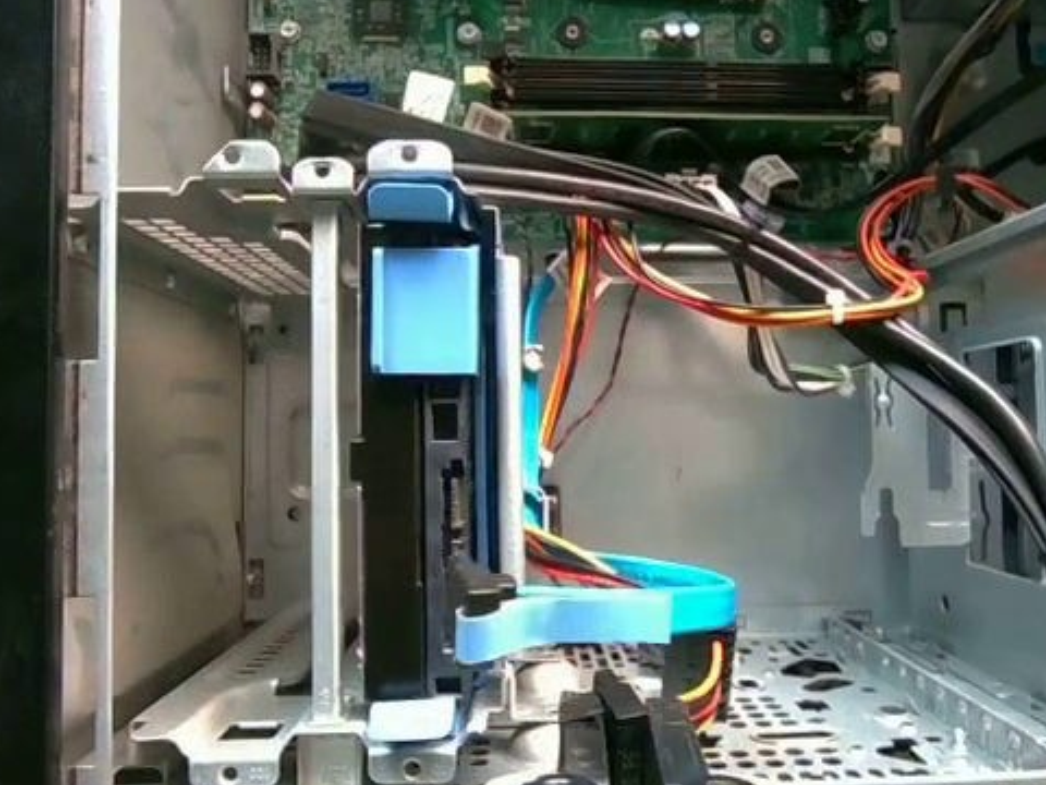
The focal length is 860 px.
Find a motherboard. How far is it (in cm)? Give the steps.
Position in the image: (648, 11)
Edge pixels: (249, 47), (894, 47)
Size in pixels = 894 - 249 = 645 px
True size ~ 24.2 cm
Depth = focal length * true size / size in pixels = 860 * 24.2 / 645 = 32.3 cm
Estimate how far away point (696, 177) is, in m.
0.302
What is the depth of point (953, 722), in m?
0.225
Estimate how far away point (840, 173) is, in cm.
32.8
